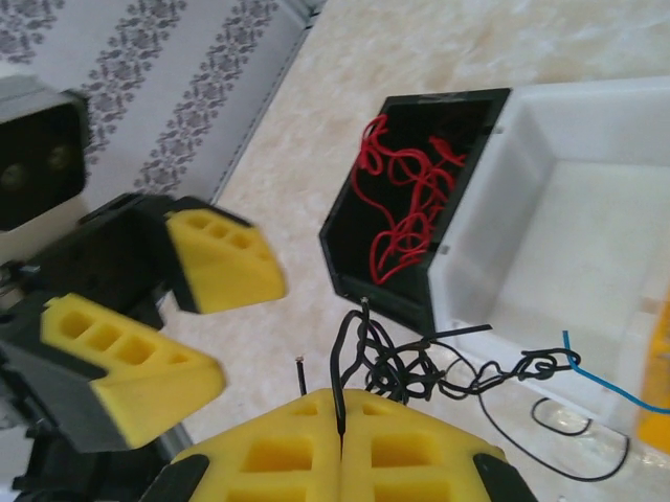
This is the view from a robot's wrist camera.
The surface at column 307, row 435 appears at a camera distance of 7 cm.
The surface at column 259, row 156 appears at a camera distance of 66 cm.
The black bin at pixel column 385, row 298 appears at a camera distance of 33 cm.
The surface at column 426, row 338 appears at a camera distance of 30 cm.
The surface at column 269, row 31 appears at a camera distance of 79 cm.
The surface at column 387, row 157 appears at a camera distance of 36 cm.
